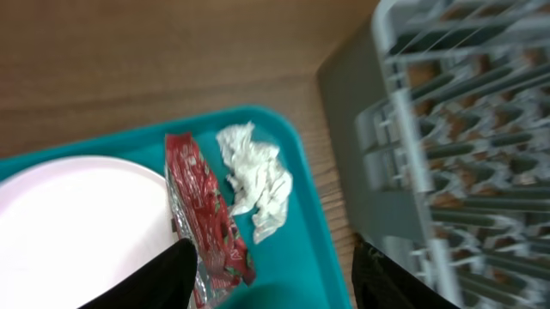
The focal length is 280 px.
range to point (x=57, y=129)	9.2 inches
estimated depth of point (x=362, y=115)	8.5 inches
true distance point (x=86, y=194) to point (x=252, y=117)	5.8 inches
distance from point (x=395, y=141) to point (x=57, y=129)	10.6 inches
